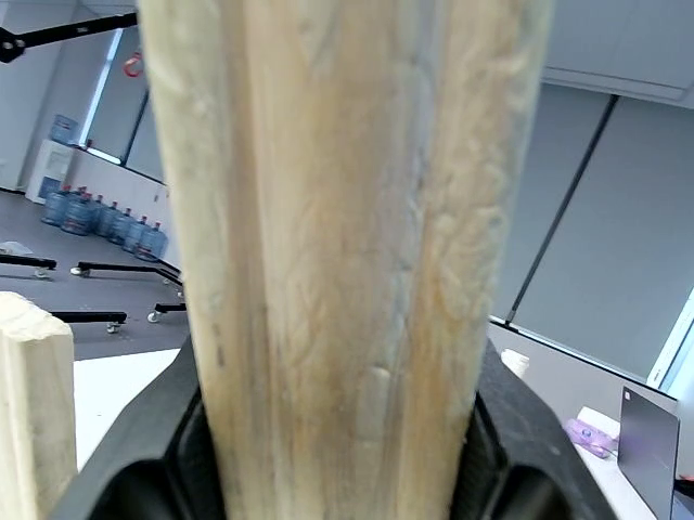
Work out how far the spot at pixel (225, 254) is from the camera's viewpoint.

approx. 2.4in

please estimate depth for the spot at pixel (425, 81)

approx. 2.0in

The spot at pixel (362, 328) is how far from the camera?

approx. 2.4in

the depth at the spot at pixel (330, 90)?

approx. 2.0in

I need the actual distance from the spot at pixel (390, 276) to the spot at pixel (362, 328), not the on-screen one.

approx. 0.4in

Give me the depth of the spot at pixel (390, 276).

approx. 2.4in

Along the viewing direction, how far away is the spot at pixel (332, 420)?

approx. 2.5in

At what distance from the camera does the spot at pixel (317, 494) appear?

approx. 2.5in

